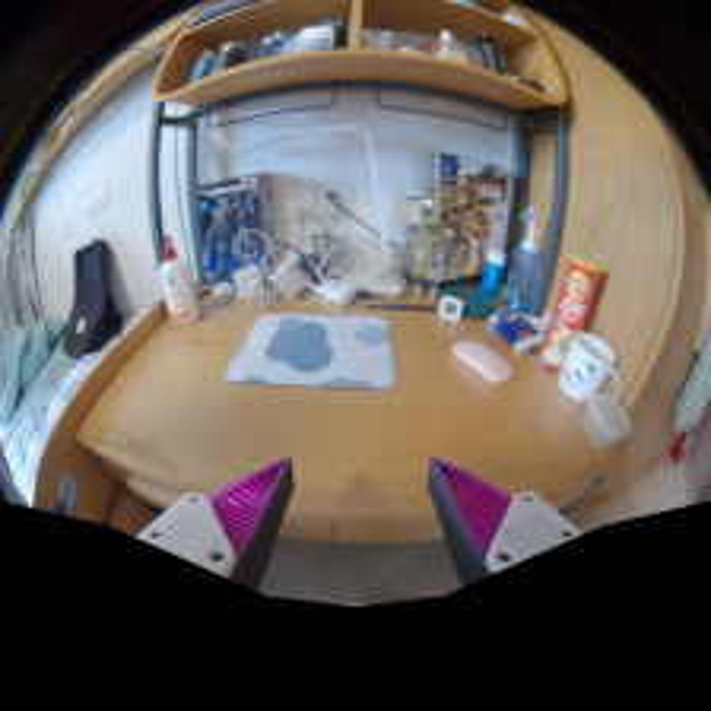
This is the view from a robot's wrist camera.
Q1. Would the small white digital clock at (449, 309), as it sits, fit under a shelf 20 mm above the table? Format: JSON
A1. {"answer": false}

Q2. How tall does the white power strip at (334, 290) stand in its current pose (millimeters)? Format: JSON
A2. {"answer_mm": 45}

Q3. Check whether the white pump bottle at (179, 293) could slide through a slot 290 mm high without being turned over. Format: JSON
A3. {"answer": true}

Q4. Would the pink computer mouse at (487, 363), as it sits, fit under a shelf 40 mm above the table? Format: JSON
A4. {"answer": true}

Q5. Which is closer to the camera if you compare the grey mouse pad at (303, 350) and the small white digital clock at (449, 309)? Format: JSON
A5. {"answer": "grey mouse pad"}

